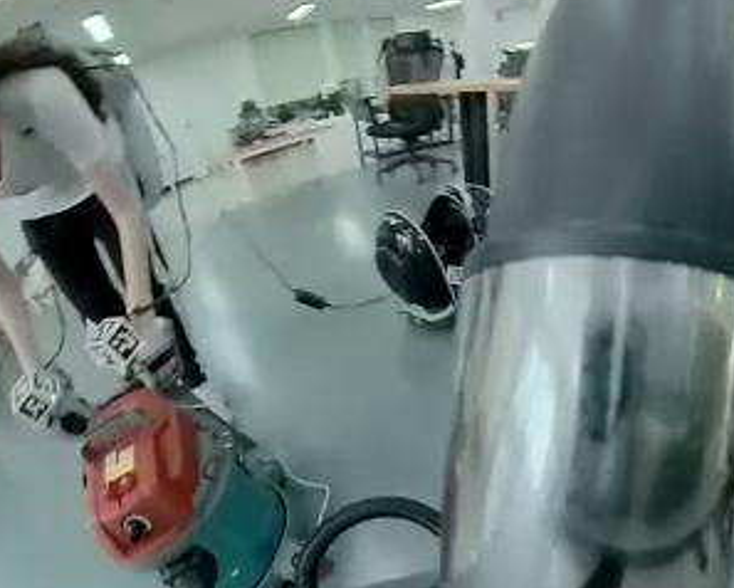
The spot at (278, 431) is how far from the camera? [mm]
I'd estimate 1150 millimetres.
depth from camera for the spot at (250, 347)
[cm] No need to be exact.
About 159 centimetres from the camera.
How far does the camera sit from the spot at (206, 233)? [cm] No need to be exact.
It's 326 centimetres away.
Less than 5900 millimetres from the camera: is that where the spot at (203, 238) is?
Yes.
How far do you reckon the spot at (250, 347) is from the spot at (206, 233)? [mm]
About 1994 millimetres, straight-line.
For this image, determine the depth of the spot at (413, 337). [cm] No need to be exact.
It's about 136 centimetres away.
